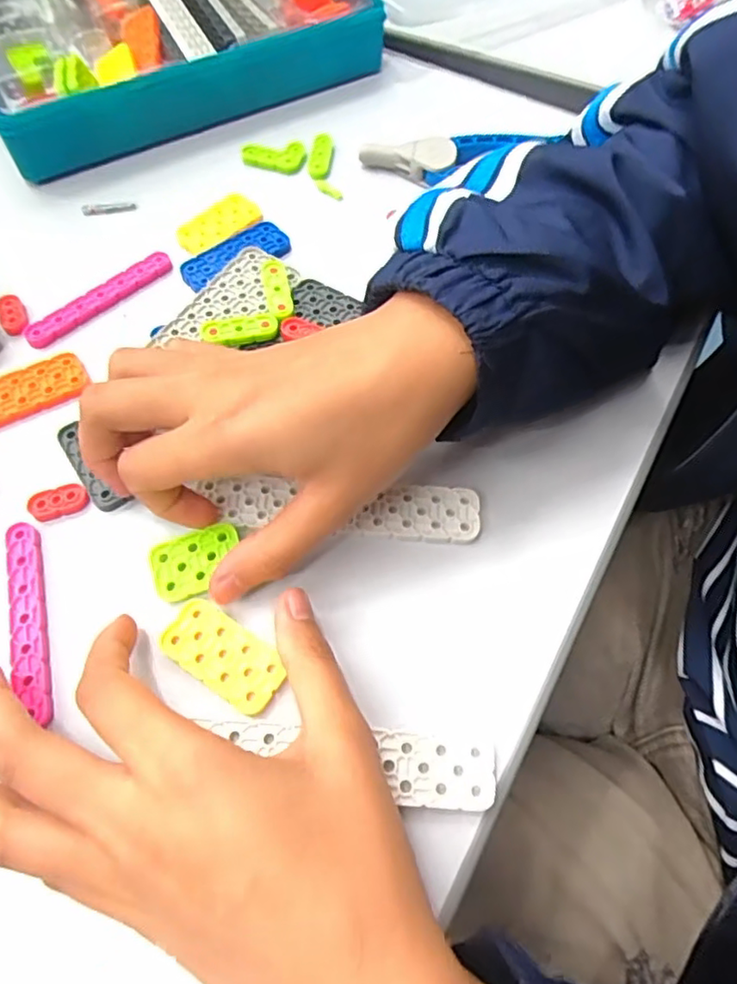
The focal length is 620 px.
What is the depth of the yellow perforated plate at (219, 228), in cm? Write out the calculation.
Opposite edges: (178, 244), (254, 202)
True span ≈ 5.0 cm
Span in pixels = √((254 − 178)² + (244 − 202)²) = 87 px
Depth = focal length × true span ÷ span in pixels = 620 × 5.0 ÷ 87 = 35.6 cm
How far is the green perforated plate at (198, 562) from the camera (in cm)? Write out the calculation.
Opposite edges: (151, 573), (240, 540)
True span ≈ 3.9 cm
Span in pixels = √((240 − 151)² + (573 − 540)²) = 95 px
Depth = focal length × true span ÷ span in pixels = 620 × 3.9 ÷ 95 = 25.5 cm
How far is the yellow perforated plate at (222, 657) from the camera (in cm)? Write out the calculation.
Opposite edges: (173, 619), (276, 693)
True span ≈ 4.9 cm
Span in pixels = √((276 − 173)² + (693 − 619)²) = 127 px
Depth = focal length × true span ÷ span in pixels = 620 × 4.9 ÷ 127 = 23.9 cm
